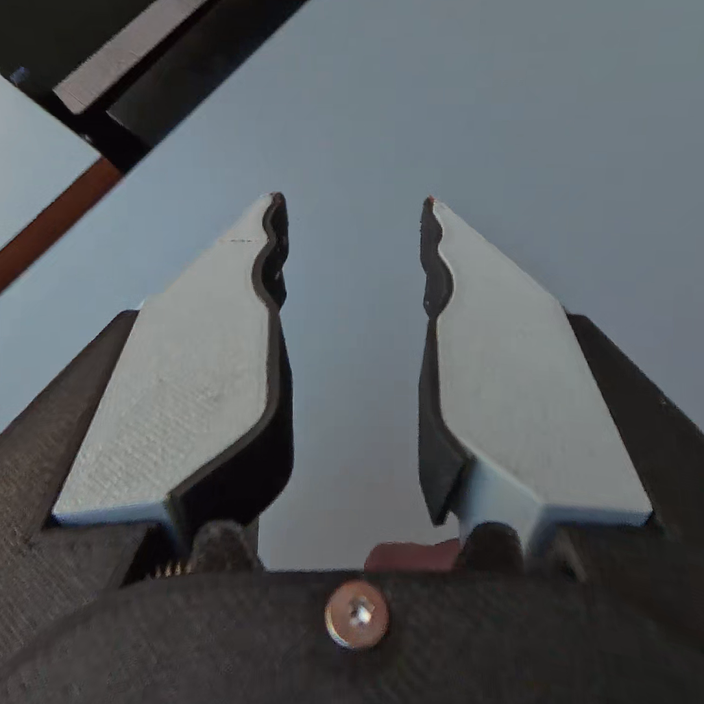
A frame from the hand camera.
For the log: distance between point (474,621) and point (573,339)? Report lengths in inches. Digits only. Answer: 2.0
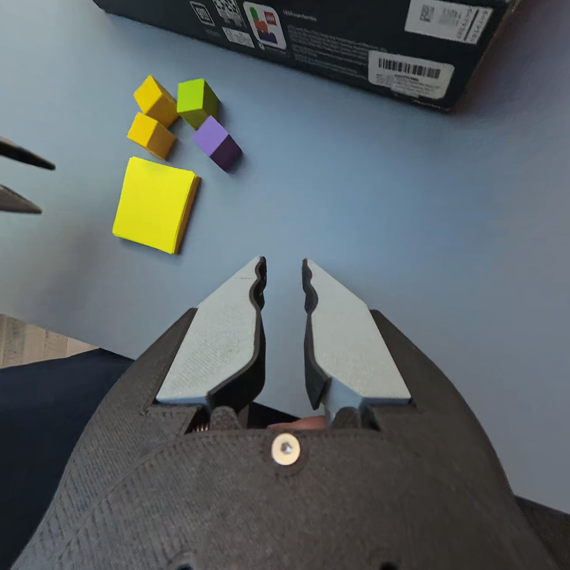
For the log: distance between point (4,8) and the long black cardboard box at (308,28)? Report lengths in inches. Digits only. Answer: 17.5
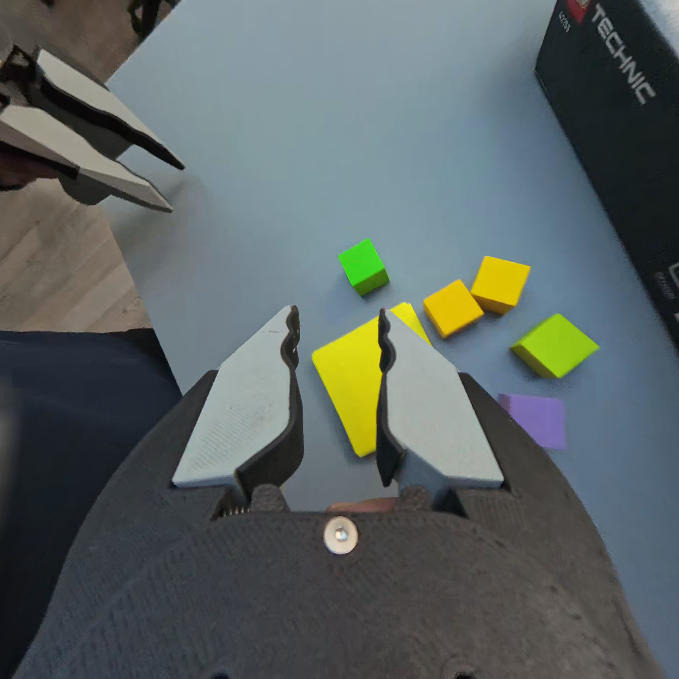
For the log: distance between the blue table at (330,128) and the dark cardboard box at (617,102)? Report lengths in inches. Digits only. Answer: 7.4
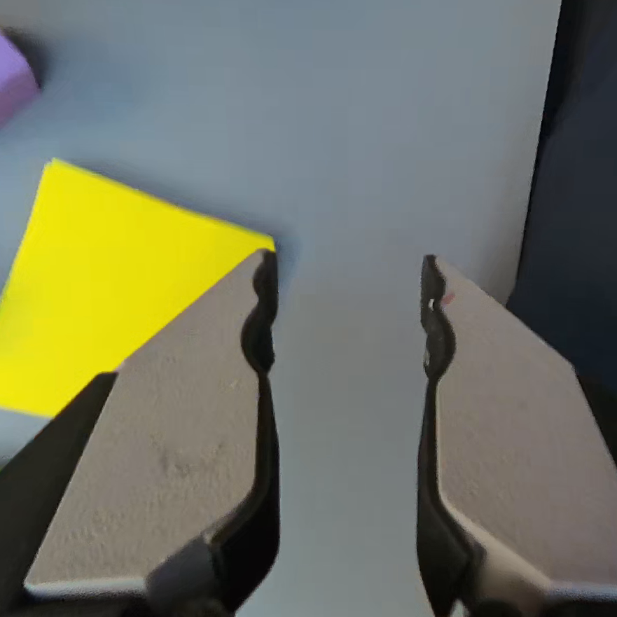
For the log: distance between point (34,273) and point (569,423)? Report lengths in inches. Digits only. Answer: 6.7
